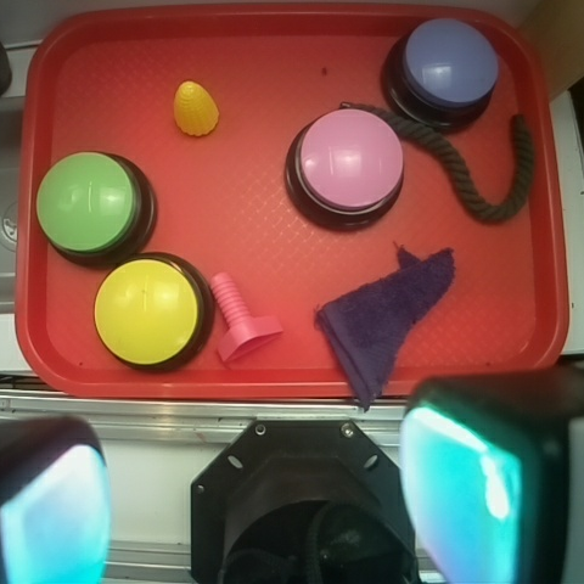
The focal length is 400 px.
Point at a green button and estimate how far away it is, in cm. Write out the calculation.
Pixel: (88, 197)
Endpoints: (86, 152), (86, 252)
Size in the image = 252 - 152 = 100 px
Real size ≈ 7.0 cm
Distance from the camera = focal length * real size / size in the image = 400 * 7.0 / 100 = 28.0 cm
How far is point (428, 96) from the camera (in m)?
0.283
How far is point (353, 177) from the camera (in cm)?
26.8
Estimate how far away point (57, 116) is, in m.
0.305
